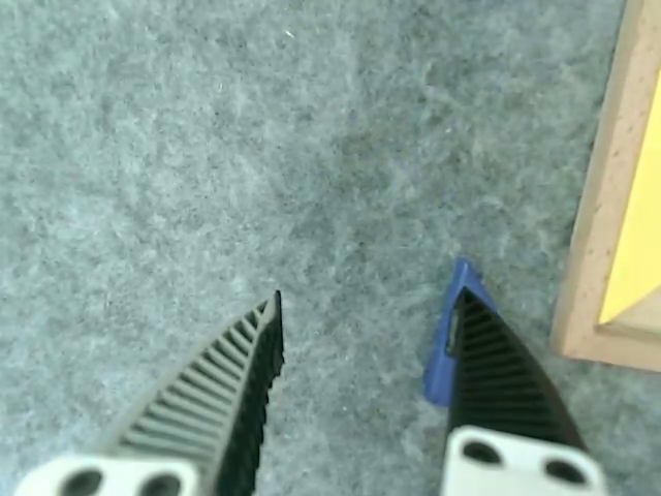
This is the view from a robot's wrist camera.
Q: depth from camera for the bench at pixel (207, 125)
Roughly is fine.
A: About 14 centimeters.
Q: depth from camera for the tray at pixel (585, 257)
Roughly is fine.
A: About 14 centimeters.
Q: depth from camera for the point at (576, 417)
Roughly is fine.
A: About 16 centimeters.
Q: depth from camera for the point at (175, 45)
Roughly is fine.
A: About 14 centimeters.
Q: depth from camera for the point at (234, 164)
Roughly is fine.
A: About 14 centimeters.
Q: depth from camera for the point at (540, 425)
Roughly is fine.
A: About 8 centimeters.
